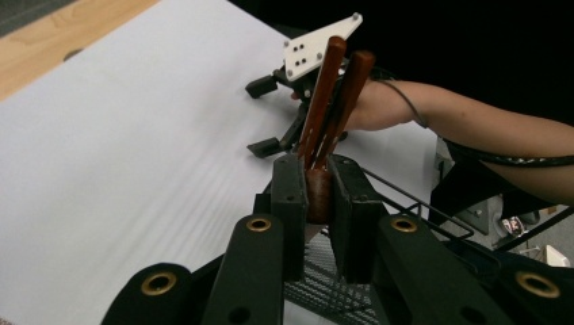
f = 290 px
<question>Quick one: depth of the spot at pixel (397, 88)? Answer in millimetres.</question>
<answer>338</answer>
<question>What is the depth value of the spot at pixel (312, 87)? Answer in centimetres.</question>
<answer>33.6</answer>
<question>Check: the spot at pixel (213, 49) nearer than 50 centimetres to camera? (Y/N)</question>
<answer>Y.</answer>
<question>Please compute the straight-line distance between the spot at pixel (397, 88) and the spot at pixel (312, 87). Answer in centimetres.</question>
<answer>9.9</answer>
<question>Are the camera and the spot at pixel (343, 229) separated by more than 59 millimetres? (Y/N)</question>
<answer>Y.</answer>
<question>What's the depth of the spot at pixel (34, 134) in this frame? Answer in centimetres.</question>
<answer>28.8</answer>
